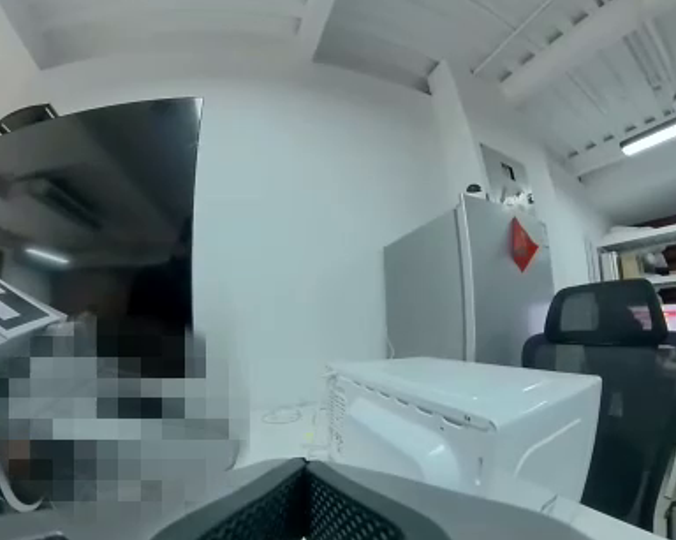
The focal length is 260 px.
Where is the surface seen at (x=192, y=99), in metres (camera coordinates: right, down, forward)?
(-0.378, -0.485, 0.631)

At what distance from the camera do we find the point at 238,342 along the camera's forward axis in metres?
1.026

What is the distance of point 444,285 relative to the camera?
0.908m

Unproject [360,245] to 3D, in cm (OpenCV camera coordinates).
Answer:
(10.7, -12.1, 131.4)

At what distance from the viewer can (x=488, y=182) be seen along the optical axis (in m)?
1.464

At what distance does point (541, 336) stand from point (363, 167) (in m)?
1.139

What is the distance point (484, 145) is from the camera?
1.536 meters

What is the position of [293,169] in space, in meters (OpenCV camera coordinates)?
(-0.212, -0.497, 1.294)

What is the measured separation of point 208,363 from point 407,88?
82.78 inches

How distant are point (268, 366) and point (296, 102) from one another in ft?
4.575

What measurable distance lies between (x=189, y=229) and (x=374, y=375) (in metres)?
0.502

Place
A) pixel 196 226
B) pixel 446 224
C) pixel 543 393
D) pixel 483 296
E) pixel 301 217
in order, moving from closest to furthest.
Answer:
pixel 543 393 < pixel 483 296 < pixel 446 224 < pixel 196 226 < pixel 301 217

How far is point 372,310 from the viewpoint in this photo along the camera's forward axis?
4.130 ft

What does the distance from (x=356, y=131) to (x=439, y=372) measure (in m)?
1.419

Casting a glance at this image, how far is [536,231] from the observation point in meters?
0.961

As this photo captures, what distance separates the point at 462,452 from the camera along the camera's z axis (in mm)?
215

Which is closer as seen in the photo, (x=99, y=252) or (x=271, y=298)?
(x=99, y=252)

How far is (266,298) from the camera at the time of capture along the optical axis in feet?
3.636

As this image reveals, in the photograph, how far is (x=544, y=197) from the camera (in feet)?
5.607

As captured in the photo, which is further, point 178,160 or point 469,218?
point 469,218

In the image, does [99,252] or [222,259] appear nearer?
[99,252]

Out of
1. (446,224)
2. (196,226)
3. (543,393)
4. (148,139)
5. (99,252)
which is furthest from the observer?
(196,226)

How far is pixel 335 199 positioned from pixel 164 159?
2.817 ft
